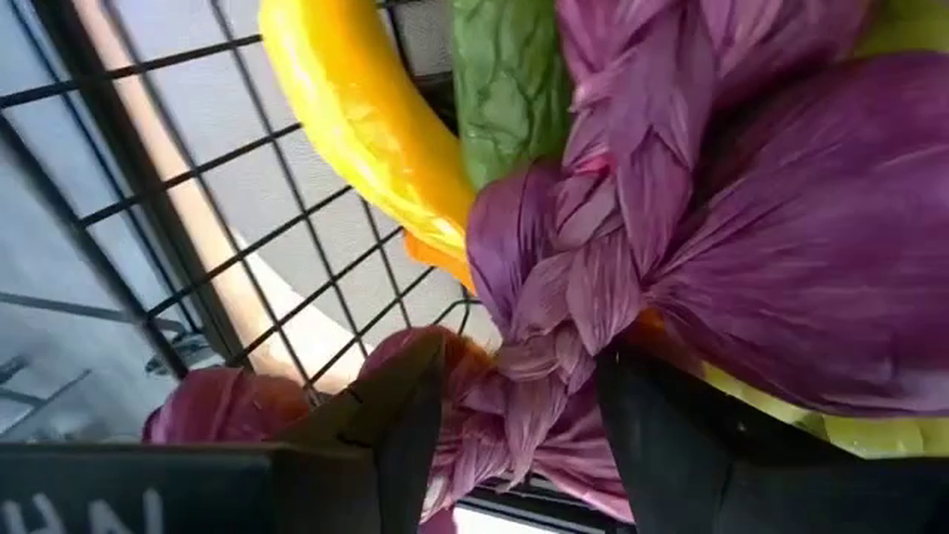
The yellow banana at 364,119 lies roughly 10cm from the fingertips.
